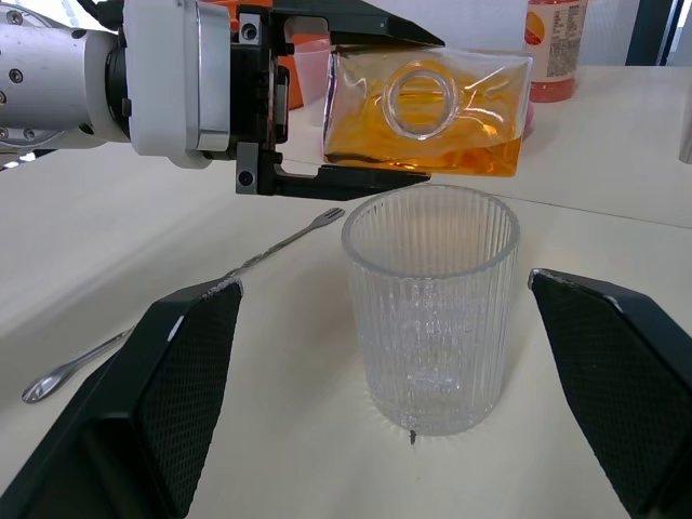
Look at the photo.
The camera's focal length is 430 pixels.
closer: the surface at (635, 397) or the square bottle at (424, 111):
The surface at (635, 397).
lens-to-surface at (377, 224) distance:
0.188 meters.
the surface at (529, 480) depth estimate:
0.174 meters.
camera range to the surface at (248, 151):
0.185 meters.
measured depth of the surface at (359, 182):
0.196 meters.
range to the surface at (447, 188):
0.184 meters.
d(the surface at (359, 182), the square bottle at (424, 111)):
0.042 meters.
